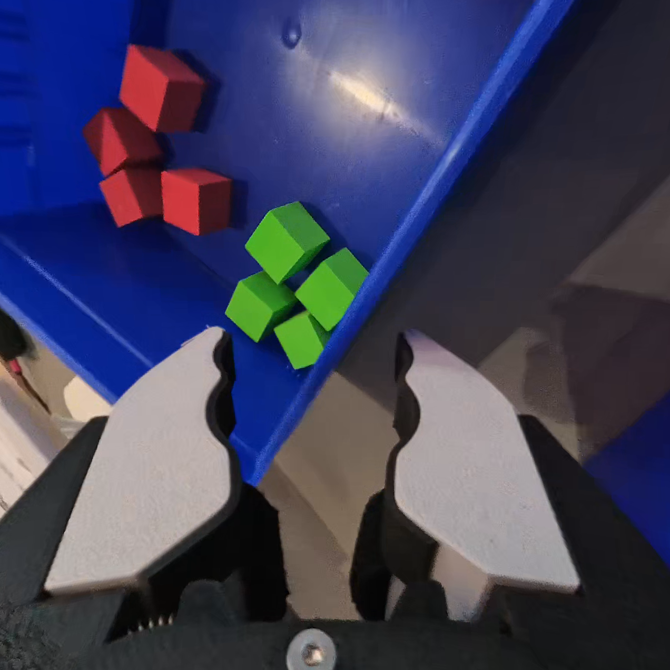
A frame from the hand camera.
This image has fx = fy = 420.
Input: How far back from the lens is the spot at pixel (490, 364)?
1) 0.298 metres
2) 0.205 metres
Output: 2) 0.205 metres
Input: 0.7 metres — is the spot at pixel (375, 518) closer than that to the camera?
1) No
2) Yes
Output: 2) Yes
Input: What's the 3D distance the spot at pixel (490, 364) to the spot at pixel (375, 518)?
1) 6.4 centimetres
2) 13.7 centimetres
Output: 2) 13.7 centimetres
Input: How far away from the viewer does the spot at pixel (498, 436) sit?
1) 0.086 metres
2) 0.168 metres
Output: 1) 0.086 metres
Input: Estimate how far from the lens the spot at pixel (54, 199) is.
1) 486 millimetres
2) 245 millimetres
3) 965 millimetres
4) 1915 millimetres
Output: 2) 245 millimetres
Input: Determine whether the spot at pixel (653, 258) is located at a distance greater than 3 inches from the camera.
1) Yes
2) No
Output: 1) Yes
